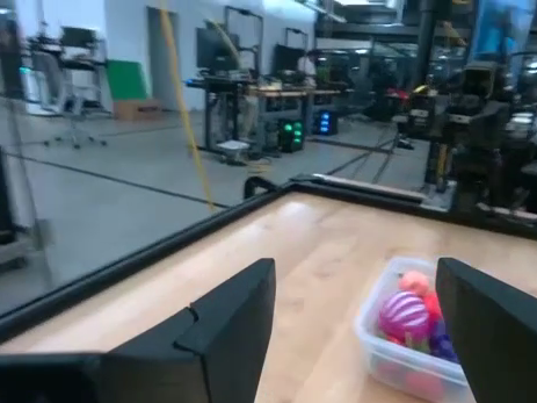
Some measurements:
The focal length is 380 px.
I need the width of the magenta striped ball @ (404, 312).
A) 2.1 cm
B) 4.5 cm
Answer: B
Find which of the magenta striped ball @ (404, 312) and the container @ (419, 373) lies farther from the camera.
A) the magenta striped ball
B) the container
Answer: A
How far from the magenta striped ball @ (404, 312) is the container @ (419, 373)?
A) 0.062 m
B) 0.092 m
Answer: A
